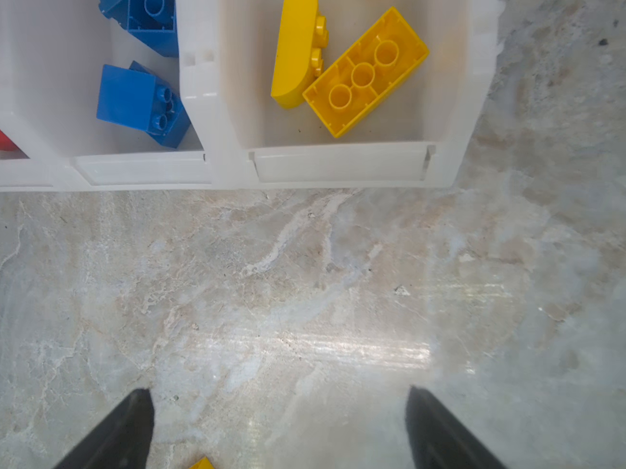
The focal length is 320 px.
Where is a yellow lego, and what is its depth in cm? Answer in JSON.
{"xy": [302, 31], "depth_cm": 17.9}
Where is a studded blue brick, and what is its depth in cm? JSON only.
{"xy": [138, 103], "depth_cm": 20.0}
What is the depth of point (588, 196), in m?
0.18
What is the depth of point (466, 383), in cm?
20.8
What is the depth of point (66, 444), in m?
0.29
